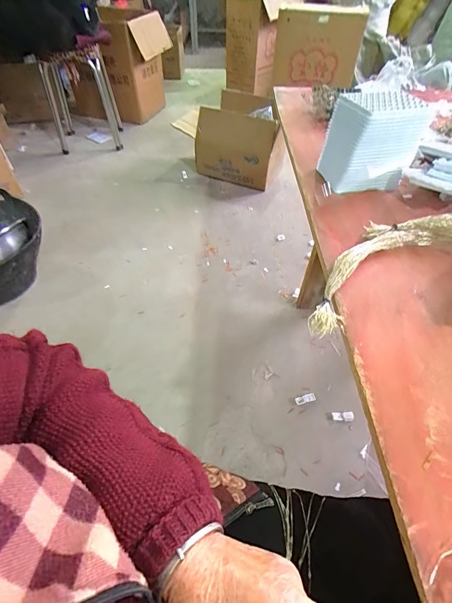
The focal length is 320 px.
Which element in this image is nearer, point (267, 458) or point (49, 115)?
point (267, 458)

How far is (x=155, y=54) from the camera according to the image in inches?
68.73

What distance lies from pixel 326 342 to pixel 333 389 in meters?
0.162

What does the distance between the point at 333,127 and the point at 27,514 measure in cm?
63.4

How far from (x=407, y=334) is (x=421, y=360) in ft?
0.113

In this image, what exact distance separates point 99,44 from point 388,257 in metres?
1.870

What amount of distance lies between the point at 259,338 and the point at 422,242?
60.0 centimetres

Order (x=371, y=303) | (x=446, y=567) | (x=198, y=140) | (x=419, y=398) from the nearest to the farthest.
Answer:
(x=446, y=567) < (x=419, y=398) < (x=371, y=303) < (x=198, y=140)

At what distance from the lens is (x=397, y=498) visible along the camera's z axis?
0.261 meters

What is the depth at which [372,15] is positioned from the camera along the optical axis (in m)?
2.014

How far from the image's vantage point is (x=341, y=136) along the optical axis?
0.530 metres

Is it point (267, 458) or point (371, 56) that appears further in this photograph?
point (371, 56)

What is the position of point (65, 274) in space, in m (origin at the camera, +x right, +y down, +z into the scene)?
(-0.617, -0.105, 1.210)

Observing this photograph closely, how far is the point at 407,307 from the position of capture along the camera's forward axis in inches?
15.58

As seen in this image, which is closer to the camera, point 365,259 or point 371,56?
point 365,259

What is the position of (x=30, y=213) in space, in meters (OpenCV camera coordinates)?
(-0.691, -0.310, 1.113)

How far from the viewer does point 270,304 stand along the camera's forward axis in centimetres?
109.8

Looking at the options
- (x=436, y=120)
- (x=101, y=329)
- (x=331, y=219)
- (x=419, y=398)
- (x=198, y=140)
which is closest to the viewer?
(x=419, y=398)

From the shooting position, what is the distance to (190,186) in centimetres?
155.4

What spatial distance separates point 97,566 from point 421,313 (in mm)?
403

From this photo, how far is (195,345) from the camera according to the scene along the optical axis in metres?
0.992

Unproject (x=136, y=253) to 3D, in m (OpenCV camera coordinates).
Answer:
(-0.357, -0.192, 1.264)

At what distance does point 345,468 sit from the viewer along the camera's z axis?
2.526 ft
